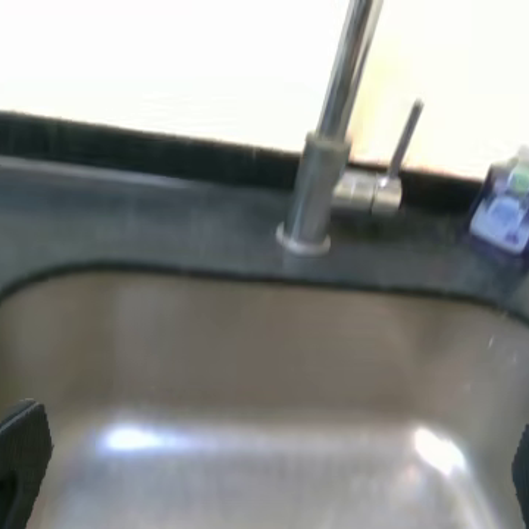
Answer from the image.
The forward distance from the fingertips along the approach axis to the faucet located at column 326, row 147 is 30 cm.
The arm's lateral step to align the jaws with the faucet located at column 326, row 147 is 3 cm to the right.
